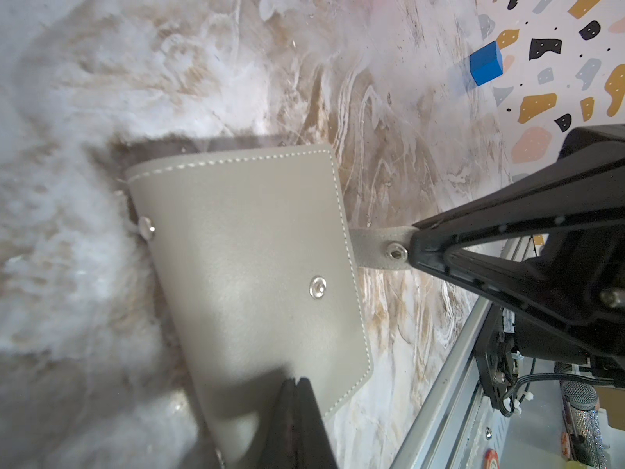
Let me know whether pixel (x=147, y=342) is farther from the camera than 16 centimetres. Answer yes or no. No
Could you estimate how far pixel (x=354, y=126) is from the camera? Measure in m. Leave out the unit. 0.175
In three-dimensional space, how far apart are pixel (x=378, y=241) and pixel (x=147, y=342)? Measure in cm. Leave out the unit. 9.9
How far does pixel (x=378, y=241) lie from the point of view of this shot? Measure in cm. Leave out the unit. 12.5
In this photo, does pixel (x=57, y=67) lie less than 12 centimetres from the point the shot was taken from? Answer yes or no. Yes
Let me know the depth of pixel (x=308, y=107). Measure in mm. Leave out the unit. 146
